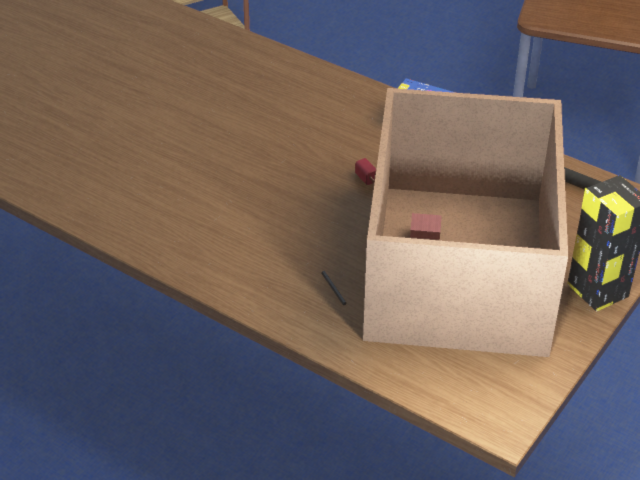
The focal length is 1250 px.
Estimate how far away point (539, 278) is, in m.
1.89
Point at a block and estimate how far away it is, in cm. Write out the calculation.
Position in the image: (425, 226)
Endpoints: (411, 225), (440, 228)
Apparent size = sqrt((440 - 411)^2 + (228 - 225)^2) = 29 px
Physical size ≈ 5.0 cm
Depth = focal length * physical size / apparent size = 1250 * 5.0 / 29 = 215.5 cm
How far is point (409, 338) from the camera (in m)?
2.01
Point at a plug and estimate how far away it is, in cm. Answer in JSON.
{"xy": [365, 171], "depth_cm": 230.1}
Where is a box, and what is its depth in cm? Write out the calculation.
Position in the image: (606, 243)
Endpoints: (595, 310), (620, 175)
Apparent size = sqrt((620 - 595)^2 + (310 - 175)^2) = 137 px
Physical size ≈ 23.3 cm
Depth = focal length * physical size / apparent size = 1250 * 23.3 / 137 = 212.6 cm
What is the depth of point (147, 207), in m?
2.27
